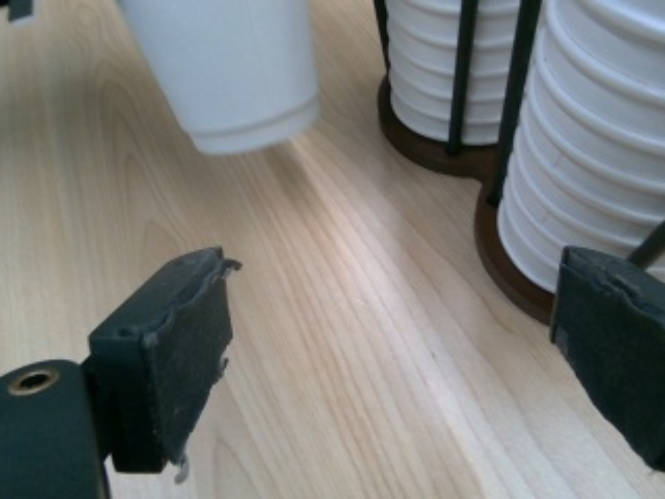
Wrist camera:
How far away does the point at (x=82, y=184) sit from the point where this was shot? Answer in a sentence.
The point at (x=82, y=184) appears at a camera distance of 11.0 inches.
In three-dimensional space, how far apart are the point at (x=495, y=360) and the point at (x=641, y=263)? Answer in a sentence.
The 3D distance between the point at (x=495, y=360) and the point at (x=641, y=263) comes to 2.8 inches.
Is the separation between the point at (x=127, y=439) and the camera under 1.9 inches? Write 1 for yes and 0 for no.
0
